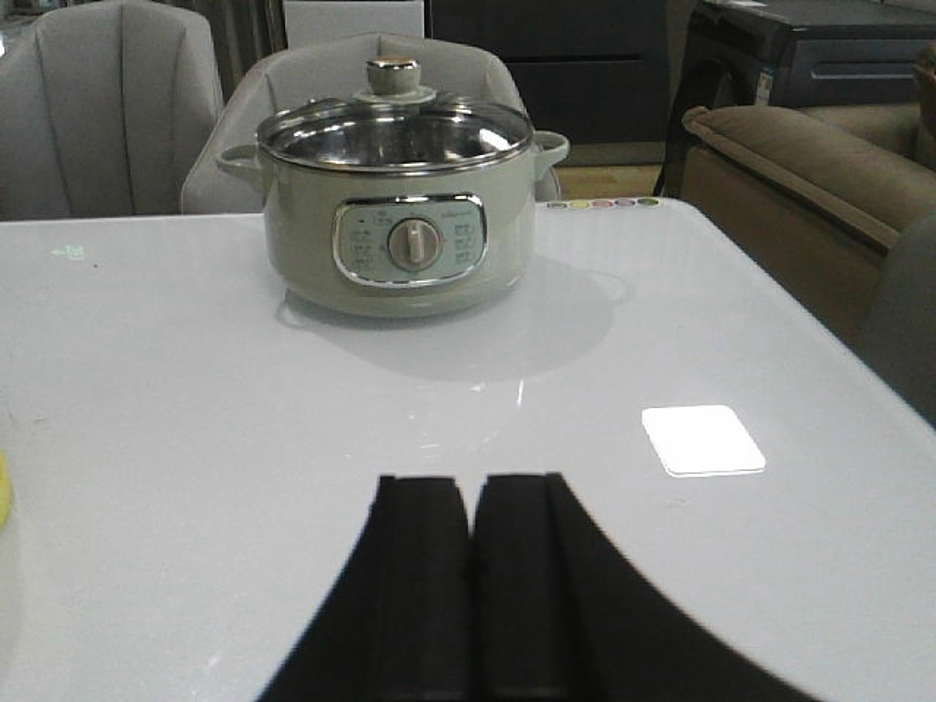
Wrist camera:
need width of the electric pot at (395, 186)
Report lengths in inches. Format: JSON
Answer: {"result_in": 10.0}
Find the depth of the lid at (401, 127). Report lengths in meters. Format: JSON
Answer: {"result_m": 0.613}
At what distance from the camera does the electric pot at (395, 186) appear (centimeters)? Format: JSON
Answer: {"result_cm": 53.6}
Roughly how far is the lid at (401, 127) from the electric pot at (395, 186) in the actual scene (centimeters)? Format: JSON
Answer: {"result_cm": 10.1}
